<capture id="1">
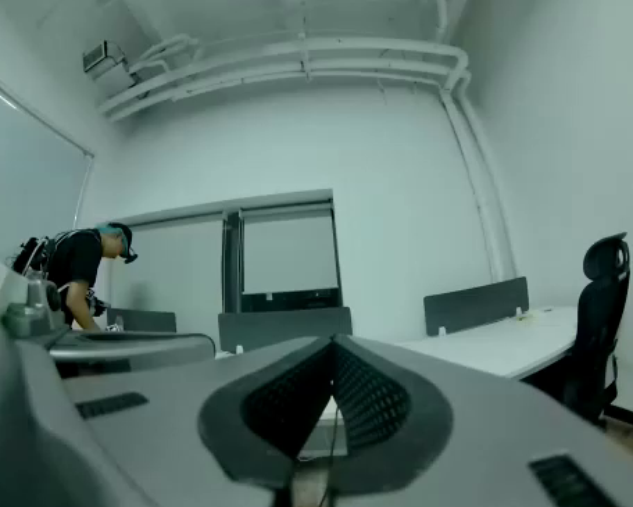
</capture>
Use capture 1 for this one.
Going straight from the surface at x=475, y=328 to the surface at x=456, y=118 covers 1.7 metres.
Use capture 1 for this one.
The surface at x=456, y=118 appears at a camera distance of 1.4 metres.
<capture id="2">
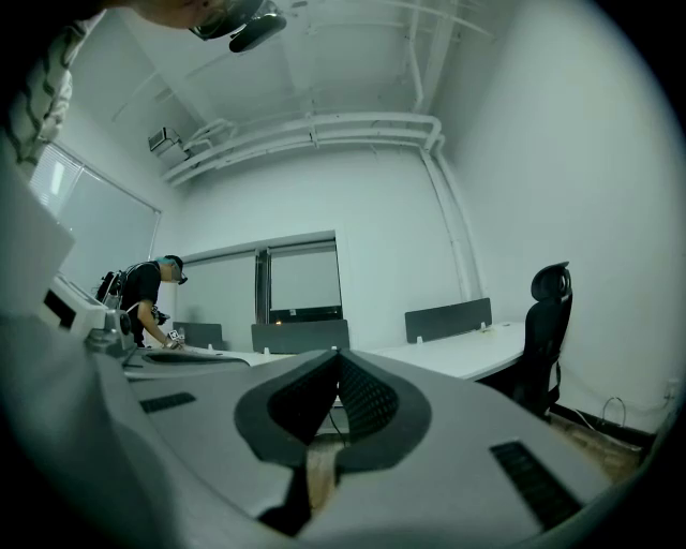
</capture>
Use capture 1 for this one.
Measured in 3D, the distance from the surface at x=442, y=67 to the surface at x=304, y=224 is 1.8 metres.
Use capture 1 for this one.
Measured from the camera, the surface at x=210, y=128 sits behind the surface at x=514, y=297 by 0.5 metres.
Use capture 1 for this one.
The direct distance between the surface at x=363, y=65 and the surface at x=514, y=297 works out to 2.0 metres.
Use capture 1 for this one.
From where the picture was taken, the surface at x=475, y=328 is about 1.0 metres away.
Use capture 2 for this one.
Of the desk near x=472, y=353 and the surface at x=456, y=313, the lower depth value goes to the desk near x=472, y=353.
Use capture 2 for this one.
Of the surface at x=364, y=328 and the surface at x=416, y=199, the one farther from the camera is the surface at x=416, y=199.
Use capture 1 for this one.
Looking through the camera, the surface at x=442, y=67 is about 1.2 metres away.
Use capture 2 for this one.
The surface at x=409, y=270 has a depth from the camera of 1.3 metres.
